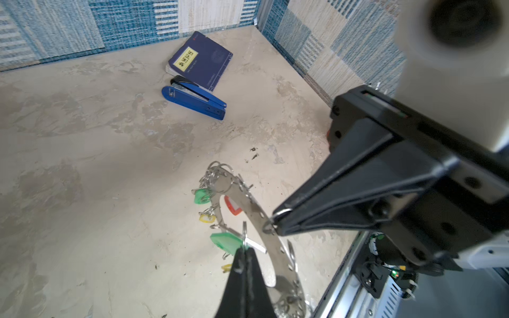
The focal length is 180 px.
From the image, the width of the blue stapler at 184,93 is estimated at 57 mm.
The blue stapler at 184,93 sits 421 mm from the camera.
From one end to the other, the blue stapler at 184,93 is roughly 137 mm.
